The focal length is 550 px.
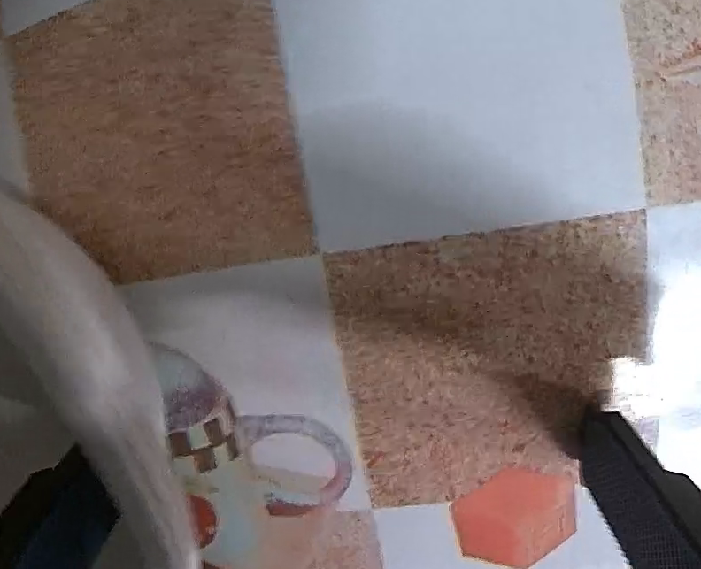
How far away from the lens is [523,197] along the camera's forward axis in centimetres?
9.6

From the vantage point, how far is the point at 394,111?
0.093 m

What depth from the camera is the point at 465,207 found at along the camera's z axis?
98mm

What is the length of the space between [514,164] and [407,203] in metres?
0.021

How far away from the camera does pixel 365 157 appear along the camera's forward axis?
97 mm

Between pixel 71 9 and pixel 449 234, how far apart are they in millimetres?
91

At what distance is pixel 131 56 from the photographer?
9.5 centimetres

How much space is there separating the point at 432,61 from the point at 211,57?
0.041 metres

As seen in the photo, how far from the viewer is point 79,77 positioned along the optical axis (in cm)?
9.8

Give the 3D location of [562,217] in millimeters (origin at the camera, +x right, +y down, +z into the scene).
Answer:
(40, -12, 98)

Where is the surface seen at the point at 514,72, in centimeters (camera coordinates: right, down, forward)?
(2.9, -3.8, 8.9)

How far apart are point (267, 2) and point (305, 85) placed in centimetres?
1.8

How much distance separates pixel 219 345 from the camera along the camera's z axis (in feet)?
0.377

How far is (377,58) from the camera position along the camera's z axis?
91mm

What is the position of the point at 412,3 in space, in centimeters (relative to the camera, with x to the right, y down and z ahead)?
(1.1, -4.9, 8.7)

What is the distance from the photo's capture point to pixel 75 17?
0.093 m

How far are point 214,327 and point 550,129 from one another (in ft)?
0.256

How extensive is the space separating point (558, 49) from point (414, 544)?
11.9 centimetres
